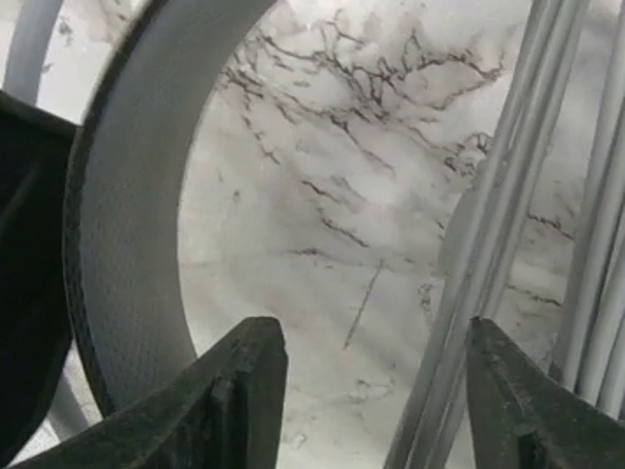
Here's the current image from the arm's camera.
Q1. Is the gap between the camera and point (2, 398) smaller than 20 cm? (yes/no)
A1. Yes

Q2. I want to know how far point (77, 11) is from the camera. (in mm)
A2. 261 mm

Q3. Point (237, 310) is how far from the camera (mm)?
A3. 257 mm

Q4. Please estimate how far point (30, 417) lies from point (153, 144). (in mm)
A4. 48 mm

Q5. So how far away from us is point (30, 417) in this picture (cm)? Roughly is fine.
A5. 12 cm

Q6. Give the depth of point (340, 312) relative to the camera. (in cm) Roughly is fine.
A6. 25 cm

